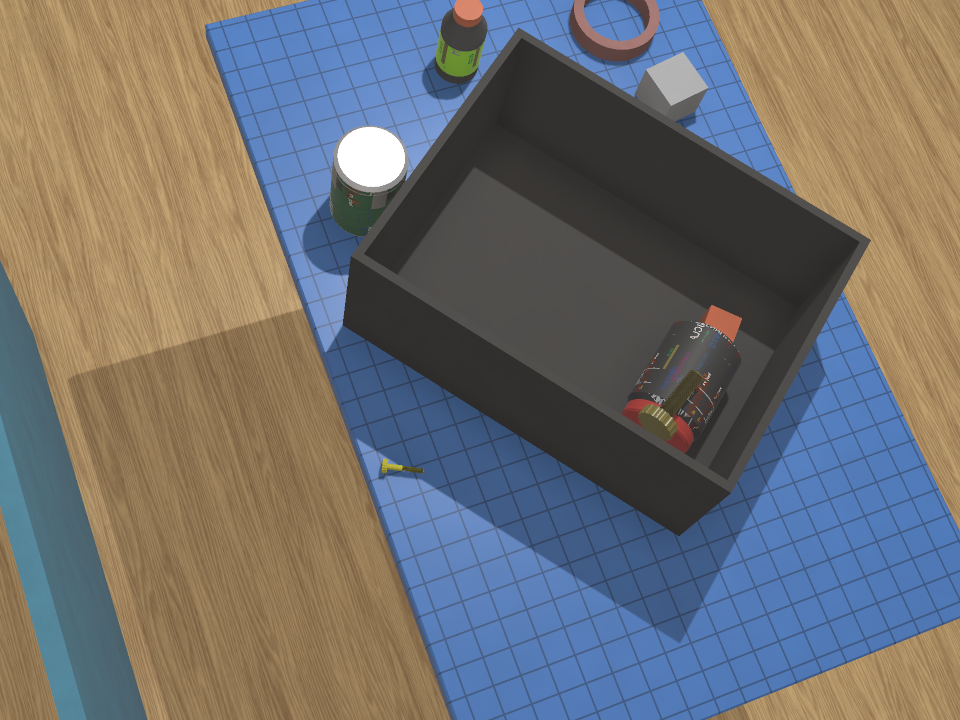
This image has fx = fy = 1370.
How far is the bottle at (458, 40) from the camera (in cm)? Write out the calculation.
Real size ≈ 4.8 cm
Edge pixels: (439, 36), (483, 45)
Size in pixels = √((483 - 439)² + (45 - 36)²) = 45 px
Distance = focal length · real size / size in pixels = 1370 · 4.8 / 45 = 146.1 cm
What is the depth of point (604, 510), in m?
1.37
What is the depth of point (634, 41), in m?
1.54
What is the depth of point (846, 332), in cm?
147.6
